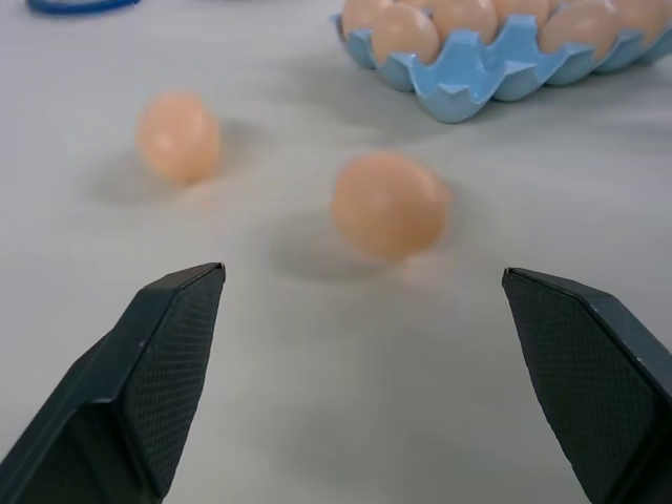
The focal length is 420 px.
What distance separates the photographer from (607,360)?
0.066 metres

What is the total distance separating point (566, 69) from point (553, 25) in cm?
2.9

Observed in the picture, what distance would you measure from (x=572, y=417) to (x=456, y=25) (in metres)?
0.257

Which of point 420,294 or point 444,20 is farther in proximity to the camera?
point 444,20

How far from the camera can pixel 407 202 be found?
0.149 metres

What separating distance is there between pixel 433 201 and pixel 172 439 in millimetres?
115

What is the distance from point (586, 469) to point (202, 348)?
7.5 cm

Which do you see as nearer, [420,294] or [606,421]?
[606,421]

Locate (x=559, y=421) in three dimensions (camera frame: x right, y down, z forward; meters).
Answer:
(0.043, 0.032, 0.078)

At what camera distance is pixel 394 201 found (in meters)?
0.150

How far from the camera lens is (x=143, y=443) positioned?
0.062 metres

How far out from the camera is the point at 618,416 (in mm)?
64

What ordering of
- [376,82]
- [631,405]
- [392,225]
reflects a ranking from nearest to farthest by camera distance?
[631,405] → [392,225] → [376,82]

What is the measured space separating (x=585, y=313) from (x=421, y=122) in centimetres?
20.8

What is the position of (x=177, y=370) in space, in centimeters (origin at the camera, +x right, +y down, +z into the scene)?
(-2.7, 2.0, 7.2)

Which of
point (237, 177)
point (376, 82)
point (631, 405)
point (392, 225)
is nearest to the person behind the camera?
point (631, 405)

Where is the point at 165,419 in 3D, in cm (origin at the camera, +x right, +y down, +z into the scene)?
(-2.8, 2.7, 6.8)

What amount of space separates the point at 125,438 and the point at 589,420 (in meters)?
0.074

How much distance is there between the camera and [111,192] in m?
0.218

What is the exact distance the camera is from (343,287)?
0.163 meters

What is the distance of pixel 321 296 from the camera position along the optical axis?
159 millimetres

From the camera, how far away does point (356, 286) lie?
164 millimetres
